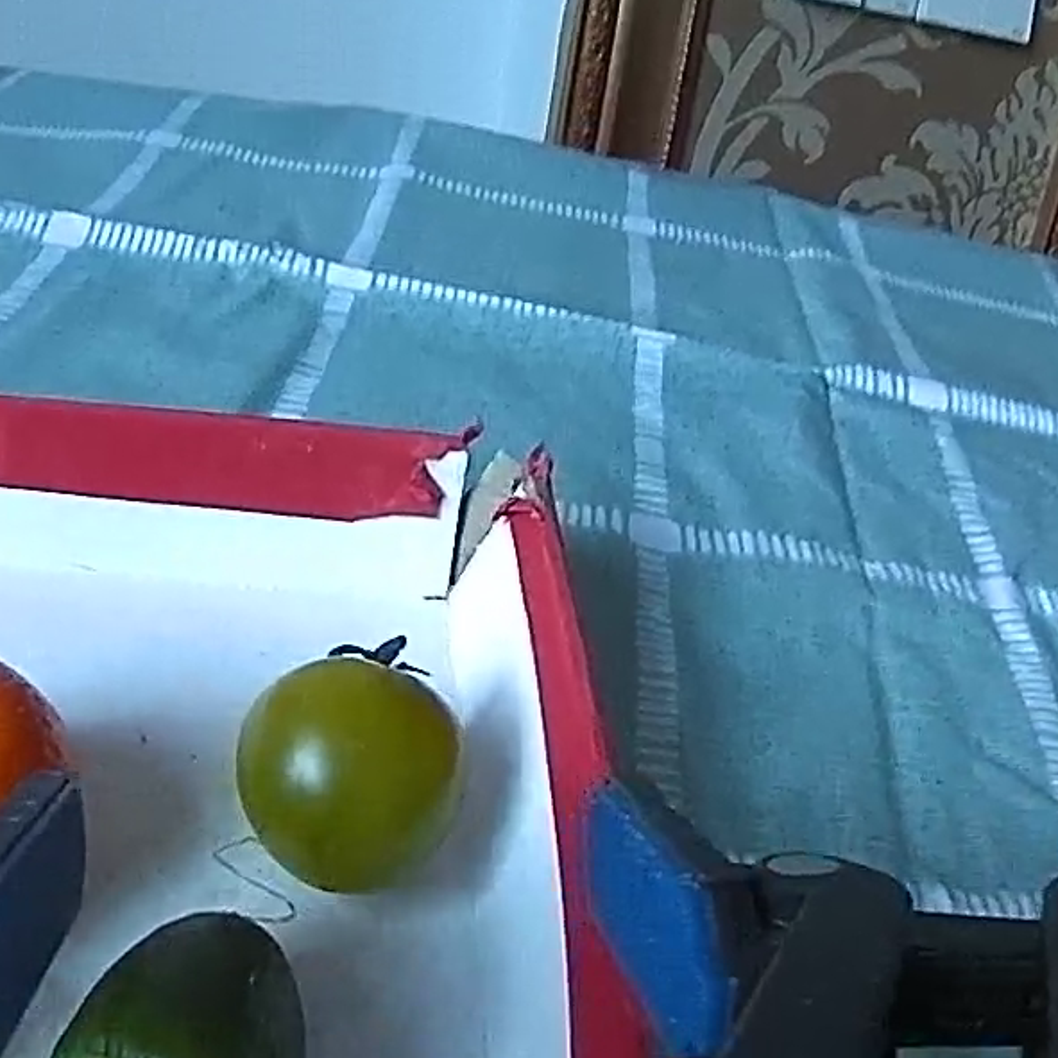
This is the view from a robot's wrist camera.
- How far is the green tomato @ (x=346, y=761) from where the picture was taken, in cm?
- 19 centimetres
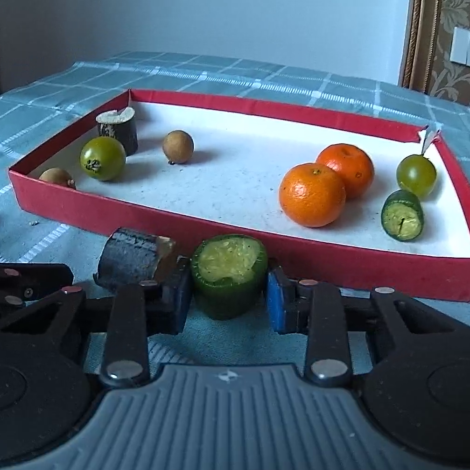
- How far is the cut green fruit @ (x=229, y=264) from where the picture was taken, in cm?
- 13 centimetres
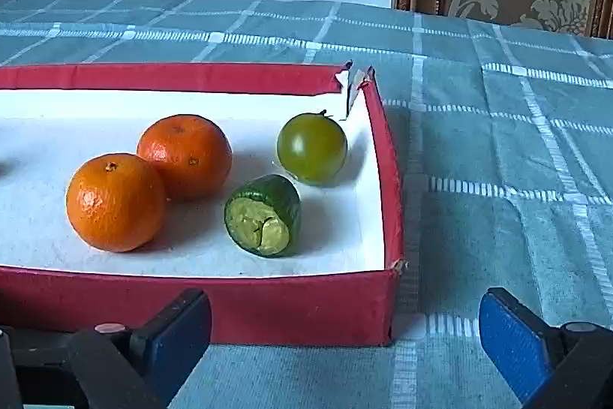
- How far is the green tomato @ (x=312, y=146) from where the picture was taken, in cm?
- 27 centimetres
